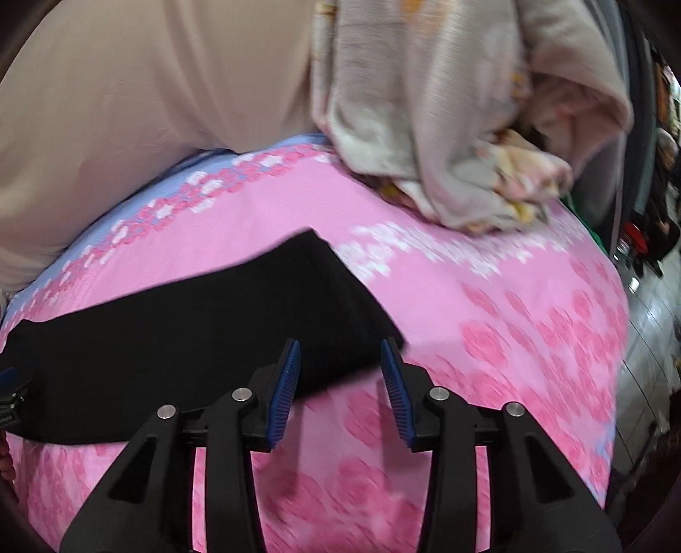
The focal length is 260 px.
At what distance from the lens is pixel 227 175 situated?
377 mm

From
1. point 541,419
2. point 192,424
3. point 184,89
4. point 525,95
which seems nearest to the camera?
point 192,424

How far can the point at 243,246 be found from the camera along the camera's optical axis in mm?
243

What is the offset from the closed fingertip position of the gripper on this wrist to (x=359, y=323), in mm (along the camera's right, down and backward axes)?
(11, -10, -14)

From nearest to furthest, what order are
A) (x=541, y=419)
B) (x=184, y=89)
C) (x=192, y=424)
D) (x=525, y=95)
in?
(x=192, y=424)
(x=541, y=419)
(x=525, y=95)
(x=184, y=89)

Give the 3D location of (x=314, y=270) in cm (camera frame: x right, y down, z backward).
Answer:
(-1.6, -0.4, -17.6)

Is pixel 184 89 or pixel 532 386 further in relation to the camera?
pixel 184 89

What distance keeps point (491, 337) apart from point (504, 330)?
0.016 meters

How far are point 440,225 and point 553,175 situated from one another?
16.4cm

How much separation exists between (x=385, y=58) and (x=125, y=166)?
46.0cm

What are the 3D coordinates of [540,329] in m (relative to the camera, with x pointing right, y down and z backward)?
(0.182, 0.048, -0.180)

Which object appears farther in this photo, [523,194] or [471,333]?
[523,194]

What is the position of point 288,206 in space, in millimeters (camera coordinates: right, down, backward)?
(-54, -76, -279)

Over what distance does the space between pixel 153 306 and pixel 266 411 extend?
7.14 inches

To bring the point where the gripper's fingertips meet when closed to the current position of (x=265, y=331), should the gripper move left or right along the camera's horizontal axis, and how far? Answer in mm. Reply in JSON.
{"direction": "left", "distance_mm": 45}

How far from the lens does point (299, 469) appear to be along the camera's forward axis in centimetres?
10.6

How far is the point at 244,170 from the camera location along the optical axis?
0.372 meters

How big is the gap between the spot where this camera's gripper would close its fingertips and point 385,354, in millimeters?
29

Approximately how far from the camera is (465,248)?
255 mm

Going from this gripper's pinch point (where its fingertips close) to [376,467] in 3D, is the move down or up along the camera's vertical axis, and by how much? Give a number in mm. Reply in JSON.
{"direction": "down", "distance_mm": 56}

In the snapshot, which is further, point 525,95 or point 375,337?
point 525,95

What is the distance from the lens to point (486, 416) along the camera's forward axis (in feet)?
0.224

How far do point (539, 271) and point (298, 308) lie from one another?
0.833ft

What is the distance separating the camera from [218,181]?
1.217ft

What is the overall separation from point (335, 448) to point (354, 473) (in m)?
0.017

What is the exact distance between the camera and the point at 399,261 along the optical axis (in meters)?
0.197

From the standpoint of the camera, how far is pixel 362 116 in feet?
0.894
